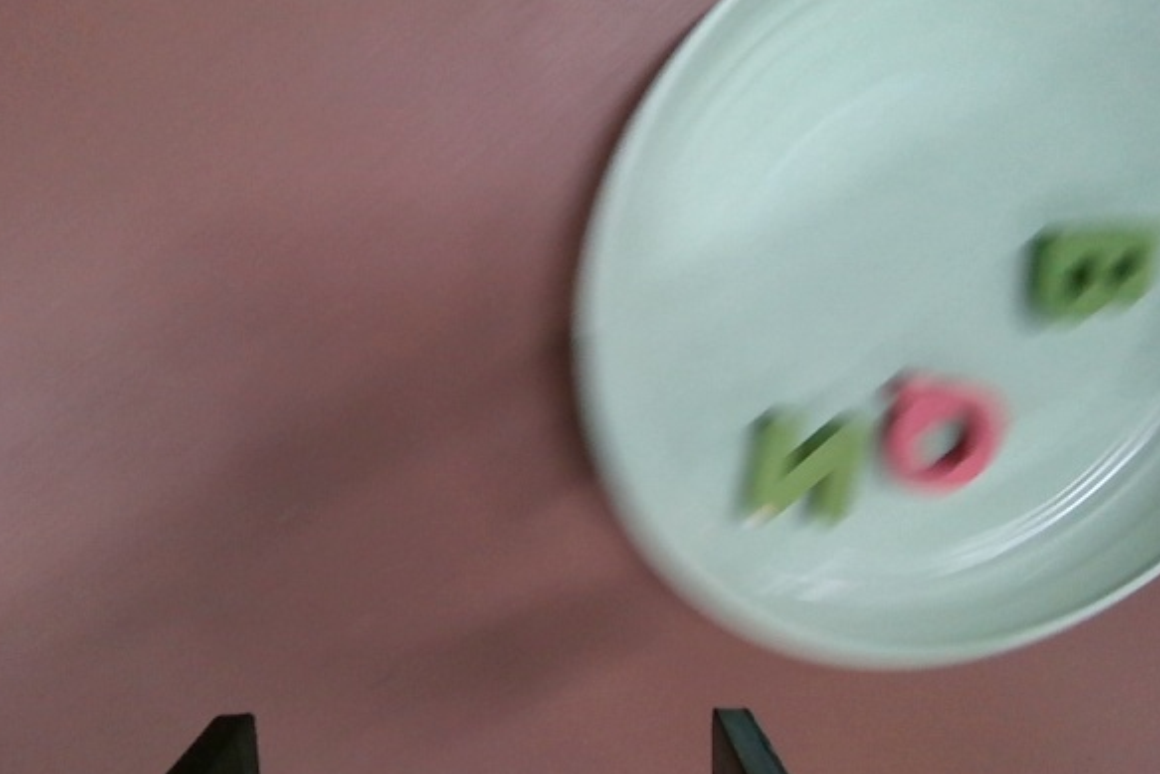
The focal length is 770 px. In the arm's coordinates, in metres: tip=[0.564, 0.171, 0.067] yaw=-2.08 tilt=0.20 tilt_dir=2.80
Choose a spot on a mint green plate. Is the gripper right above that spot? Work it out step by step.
Mint green plate: at (842, 168)
Going straight down, the gripper lands at: (489, 571)
Gap right in the image ≈ 0.094 m
Gap up in the image ≈ 0.114 m
Image right, in the arm's axes = (cos(yaw), sin(yaw)) = (cos(-2.08), sin(-2.08)) = (-0.487, -0.873)
Image up, in the arm's axes = (-sin(yaw), cos(yaw)) = (0.873, -0.487)
Move = gap right × image right + gap up × image up = 0.094 × (-0.487, -0.873) + 0.114 × (0.873, -0.487) = (0.054, -0.138) m
Goal = tip + move = (0.564, 0.171) + (0.054, -0.138) = (0.618, 0.033) m
Distance to move = √(0.054² + (-0.138)²) = 0.148 m
Lined up (within 0.02 m)? 0.148 ≥ 0.02, so no
